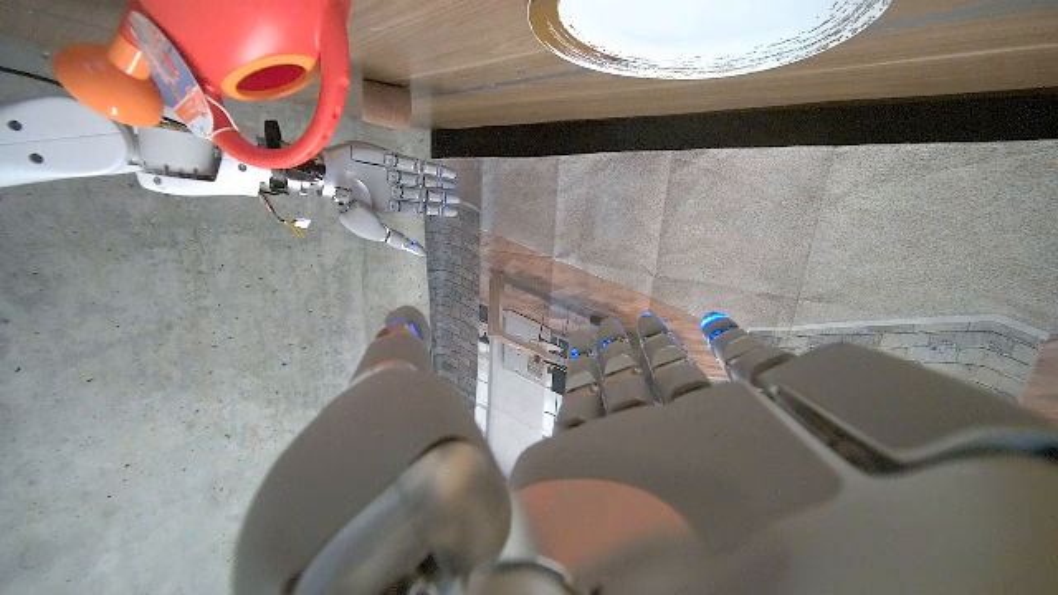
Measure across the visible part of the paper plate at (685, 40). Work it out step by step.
True size ≈ 25.3 cm
Edge pixels: (541, 39), (843, 39)
Apparent size = 843 − 541 = 302 px
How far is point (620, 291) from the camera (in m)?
0.71
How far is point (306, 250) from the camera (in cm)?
93.7
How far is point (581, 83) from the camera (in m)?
0.52
